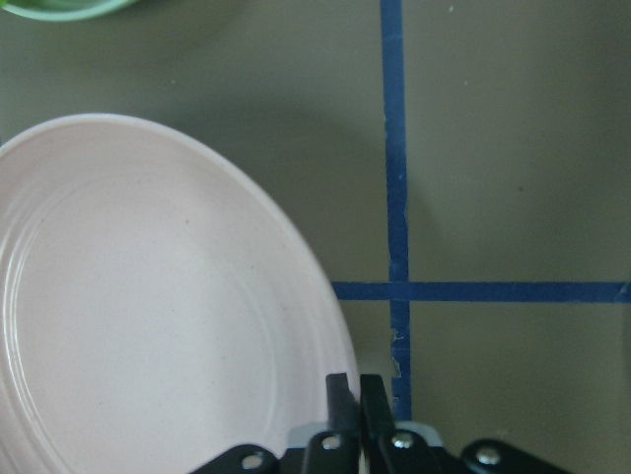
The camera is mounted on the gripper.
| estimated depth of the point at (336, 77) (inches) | 8.9 |
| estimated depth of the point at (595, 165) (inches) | 8.1 |
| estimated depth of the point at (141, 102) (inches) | 10.0 |
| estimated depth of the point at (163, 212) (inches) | 7.2 |
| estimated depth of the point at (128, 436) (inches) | 8.1 |
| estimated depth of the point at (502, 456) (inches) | 4.1 |
